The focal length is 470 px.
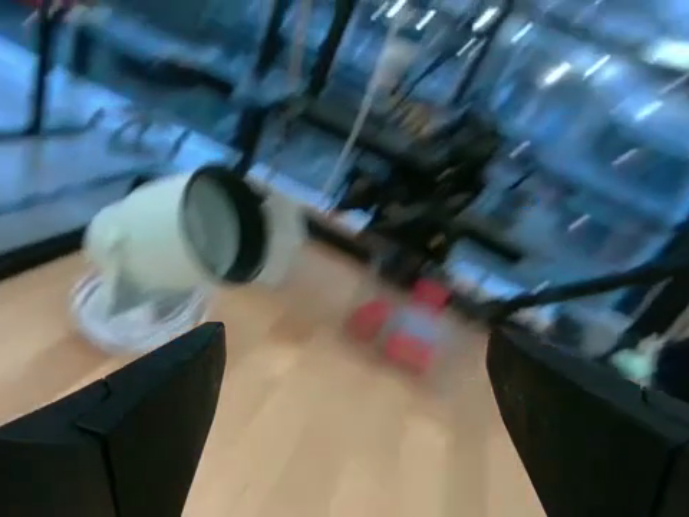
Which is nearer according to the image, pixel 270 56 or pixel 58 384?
pixel 58 384

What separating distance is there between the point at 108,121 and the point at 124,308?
332.7 centimetres

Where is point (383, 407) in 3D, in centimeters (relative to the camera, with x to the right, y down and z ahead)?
(4.2, 16.4, 51.6)

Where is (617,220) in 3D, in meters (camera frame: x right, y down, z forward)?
(1.603, -0.224, 2.843)

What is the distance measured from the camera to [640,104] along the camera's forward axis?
103.21 inches

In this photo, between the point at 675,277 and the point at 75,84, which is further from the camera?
the point at 75,84

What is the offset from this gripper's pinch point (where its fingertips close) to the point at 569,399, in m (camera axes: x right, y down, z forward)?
(0.035, 0.003, -0.030)

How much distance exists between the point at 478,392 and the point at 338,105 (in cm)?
90.1

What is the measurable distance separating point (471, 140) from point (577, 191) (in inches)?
99.68

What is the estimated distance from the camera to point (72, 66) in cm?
369.1

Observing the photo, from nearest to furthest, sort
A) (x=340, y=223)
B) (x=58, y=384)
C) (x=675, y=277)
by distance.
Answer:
1. (x=58, y=384)
2. (x=675, y=277)
3. (x=340, y=223)

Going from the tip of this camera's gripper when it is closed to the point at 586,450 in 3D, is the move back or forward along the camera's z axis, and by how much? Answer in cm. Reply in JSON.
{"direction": "back", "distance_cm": 3.4}

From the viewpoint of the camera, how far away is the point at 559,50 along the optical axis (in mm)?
2590

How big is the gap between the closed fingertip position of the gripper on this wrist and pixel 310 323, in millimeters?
496

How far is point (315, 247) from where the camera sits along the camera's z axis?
811 mm

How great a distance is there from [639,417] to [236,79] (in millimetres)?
2278

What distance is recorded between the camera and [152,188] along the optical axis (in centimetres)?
38.7

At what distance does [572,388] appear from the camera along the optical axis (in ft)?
0.259

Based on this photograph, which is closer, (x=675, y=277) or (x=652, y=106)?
(x=675, y=277)

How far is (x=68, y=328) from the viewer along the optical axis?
1.393 ft

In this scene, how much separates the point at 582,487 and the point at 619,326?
2.663 ft

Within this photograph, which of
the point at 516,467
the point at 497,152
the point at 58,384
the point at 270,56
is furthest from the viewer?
the point at 270,56

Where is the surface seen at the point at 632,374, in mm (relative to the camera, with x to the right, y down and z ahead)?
(424, 171, 713)

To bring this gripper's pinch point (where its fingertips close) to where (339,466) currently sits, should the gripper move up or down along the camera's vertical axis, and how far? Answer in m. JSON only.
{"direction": "down", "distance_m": 0.169}

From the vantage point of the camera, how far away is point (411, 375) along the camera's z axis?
58.9 centimetres

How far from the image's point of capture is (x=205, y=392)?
0.298ft

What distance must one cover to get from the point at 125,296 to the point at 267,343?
0.168 m
